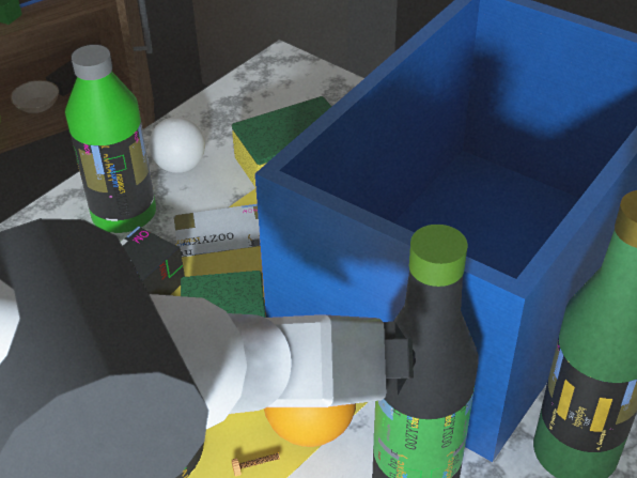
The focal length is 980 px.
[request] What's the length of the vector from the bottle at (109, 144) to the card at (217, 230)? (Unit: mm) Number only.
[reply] 125
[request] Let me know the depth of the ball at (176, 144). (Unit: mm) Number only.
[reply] 887
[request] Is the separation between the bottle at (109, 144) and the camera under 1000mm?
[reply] Yes.
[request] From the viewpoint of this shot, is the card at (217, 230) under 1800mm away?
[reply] Yes.
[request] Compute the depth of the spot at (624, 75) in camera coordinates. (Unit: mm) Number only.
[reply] 783
